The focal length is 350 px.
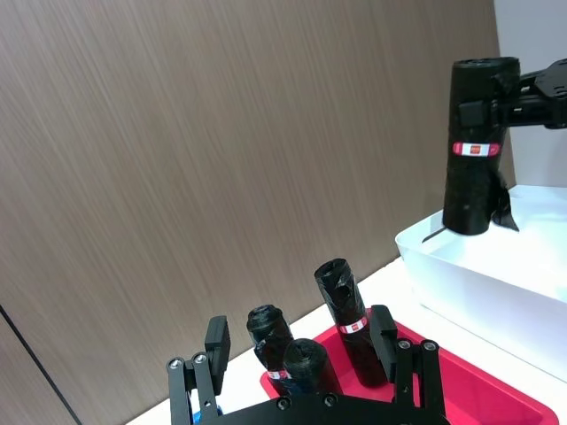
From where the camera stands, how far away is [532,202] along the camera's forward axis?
1.667ft

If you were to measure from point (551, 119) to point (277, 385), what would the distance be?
35.2 centimetres

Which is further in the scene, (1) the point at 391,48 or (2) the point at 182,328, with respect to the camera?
(1) the point at 391,48

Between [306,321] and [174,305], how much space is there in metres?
0.229

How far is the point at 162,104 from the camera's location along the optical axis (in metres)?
0.481

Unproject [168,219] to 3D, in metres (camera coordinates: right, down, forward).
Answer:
(-0.169, 0.016, 0.505)

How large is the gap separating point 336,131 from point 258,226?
0.214 metres

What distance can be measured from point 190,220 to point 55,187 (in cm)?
17.5

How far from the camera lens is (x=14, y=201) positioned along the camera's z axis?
0.421 m

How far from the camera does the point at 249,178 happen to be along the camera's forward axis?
1.804 ft

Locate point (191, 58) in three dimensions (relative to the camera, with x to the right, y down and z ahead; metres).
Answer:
(-0.132, -0.210, 0.490)

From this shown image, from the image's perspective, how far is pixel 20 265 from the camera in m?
0.431

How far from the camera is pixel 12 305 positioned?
432 mm

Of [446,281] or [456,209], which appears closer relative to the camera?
[456,209]

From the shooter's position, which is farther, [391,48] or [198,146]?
[391,48]

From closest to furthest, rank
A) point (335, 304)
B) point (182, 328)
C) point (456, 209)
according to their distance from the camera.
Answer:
point (456, 209), point (335, 304), point (182, 328)

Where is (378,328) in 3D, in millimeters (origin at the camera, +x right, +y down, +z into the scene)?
(44, 57, 164)

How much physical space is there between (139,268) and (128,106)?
0.735 ft

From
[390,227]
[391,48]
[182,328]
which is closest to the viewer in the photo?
[182,328]

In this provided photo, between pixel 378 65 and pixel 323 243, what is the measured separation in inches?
13.17

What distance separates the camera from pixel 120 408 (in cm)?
50.5

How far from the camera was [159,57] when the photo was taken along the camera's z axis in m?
0.472

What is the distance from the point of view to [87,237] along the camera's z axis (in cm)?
46.1
